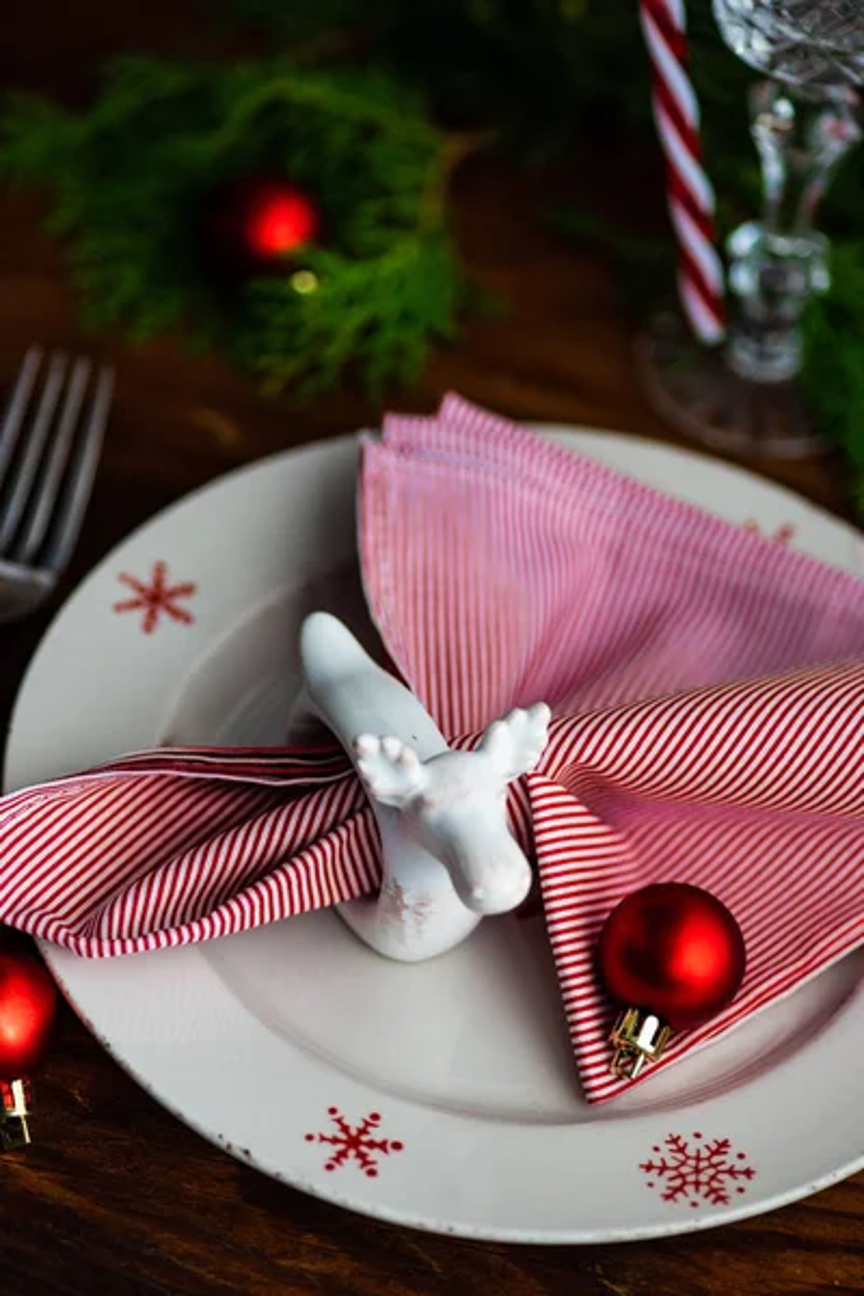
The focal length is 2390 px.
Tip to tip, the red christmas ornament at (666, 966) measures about 4 centimetres.
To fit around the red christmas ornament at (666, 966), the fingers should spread 3 centimetres.
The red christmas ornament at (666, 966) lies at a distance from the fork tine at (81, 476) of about 21 centimetres.
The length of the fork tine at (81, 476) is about 5 centimetres.
